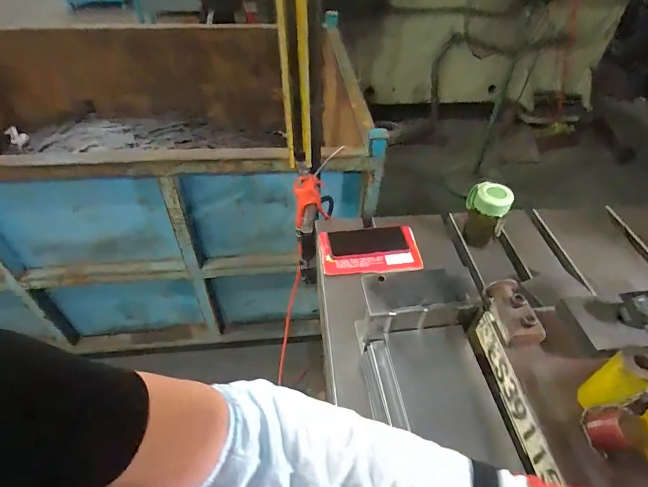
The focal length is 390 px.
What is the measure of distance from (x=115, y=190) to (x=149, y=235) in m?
0.19

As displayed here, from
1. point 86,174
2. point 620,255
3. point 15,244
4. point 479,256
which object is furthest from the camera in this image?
point 15,244

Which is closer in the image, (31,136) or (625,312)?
(625,312)

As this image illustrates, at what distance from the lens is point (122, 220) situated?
1191 mm

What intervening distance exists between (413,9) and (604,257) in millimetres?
2071

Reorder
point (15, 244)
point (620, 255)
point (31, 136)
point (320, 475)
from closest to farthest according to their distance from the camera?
point (320, 475) → point (620, 255) → point (15, 244) → point (31, 136)

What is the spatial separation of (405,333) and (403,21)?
2.51 metres

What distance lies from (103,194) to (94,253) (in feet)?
0.85

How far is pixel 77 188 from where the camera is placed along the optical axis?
1.08 meters

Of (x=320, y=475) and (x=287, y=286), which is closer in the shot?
(x=320, y=475)

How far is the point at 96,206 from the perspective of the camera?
3.738 feet

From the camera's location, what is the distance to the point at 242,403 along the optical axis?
0.946 feet

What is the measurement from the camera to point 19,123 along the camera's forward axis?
190.6 centimetres

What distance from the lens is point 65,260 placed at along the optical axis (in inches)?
49.55

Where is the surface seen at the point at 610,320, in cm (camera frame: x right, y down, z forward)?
(39.0, 10.5, 52.9)

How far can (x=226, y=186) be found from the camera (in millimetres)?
1124

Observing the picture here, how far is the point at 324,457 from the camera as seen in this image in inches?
11.35

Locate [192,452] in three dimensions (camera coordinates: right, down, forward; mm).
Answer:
(-85, 135, 251)

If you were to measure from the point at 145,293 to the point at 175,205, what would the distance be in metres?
0.46

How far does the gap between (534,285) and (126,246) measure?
1170 millimetres

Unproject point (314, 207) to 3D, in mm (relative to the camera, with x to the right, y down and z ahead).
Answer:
(-22, -86, 914)

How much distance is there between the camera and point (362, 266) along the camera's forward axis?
0.77m

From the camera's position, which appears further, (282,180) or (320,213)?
(282,180)
